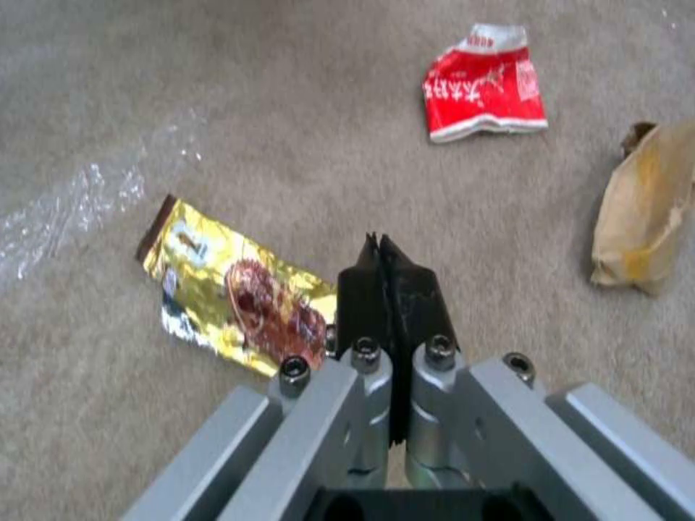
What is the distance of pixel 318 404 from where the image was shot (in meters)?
0.08

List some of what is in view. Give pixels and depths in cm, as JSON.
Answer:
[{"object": "gold-brown snack wrapper", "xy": [239, 300], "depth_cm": 27.0}, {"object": "tan paper wrapper", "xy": [644, 209], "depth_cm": 34.3}, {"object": "red-and-white packet", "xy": [483, 83], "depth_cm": 41.9}]

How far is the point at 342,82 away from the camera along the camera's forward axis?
40.4 centimetres

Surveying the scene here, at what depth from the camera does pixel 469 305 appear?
1.036 ft

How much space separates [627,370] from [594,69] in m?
0.36

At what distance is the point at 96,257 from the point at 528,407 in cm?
30.9

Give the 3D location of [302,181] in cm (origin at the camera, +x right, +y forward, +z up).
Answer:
(-4.3, 33.8, 5.8)

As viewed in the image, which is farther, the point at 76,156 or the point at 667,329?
the point at 667,329

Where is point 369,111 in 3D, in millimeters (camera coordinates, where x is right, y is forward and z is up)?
(24, 394, 127)

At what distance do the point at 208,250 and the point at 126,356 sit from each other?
0.08 metres

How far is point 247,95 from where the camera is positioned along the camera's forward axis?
370 millimetres

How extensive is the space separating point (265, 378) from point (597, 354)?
29.4 cm

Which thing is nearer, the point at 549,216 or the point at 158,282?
the point at 158,282

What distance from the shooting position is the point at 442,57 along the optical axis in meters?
0.40

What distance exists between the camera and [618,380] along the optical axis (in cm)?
31.3

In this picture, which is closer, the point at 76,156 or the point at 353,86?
the point at 76,156

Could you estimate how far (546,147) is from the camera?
0.42m

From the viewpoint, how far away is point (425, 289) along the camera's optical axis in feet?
0.39
